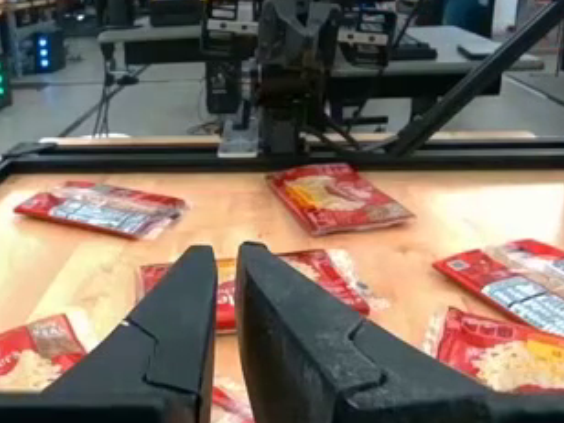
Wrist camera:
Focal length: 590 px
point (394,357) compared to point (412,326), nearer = point (394,357)
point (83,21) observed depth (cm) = 544.0
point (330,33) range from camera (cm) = 56.0
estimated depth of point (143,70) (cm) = 118.5
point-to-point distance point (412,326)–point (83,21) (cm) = 572.1
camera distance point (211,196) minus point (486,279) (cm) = 18.4
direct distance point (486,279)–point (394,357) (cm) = 44.2
